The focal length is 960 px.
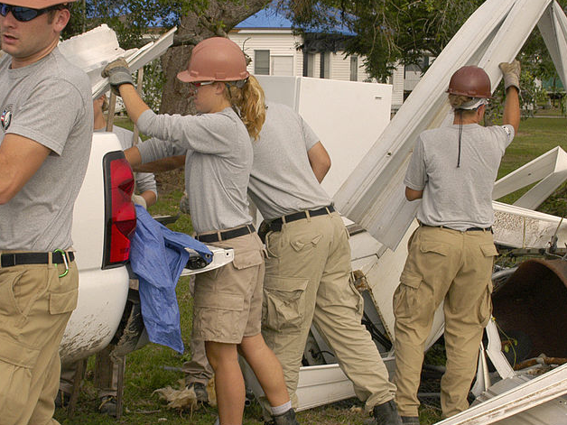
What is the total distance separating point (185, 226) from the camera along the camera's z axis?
12152 mm

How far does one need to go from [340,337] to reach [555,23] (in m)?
2.65

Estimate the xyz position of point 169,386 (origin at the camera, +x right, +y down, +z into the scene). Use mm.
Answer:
(-700, 1067, 5822)

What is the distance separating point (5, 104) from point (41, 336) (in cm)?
74

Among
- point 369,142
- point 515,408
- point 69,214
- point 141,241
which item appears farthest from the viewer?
point 369,142

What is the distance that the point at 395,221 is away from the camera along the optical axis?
562 cm

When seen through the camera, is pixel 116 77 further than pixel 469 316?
No

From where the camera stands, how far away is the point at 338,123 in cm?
715

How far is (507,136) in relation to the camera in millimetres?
5387

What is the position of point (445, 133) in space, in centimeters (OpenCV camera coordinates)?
(88, -43, 524)

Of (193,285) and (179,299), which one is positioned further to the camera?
(179,299)

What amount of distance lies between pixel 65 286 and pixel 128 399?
271 cm

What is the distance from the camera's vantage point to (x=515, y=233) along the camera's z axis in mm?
6007

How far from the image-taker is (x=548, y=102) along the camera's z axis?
37.7ft

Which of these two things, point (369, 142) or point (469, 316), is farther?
point (369, 142)

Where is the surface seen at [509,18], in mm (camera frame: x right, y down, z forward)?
(1373, -1179, 5846)

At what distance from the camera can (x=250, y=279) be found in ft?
14.3

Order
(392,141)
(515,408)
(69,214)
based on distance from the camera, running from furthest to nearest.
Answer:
(392,141) → (515,408) → (69,214)

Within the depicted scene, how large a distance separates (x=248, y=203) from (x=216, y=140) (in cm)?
75

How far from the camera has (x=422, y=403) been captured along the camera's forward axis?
5.76 meters

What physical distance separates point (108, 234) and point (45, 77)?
947 millimetres

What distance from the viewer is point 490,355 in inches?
222

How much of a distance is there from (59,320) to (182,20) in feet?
32.2
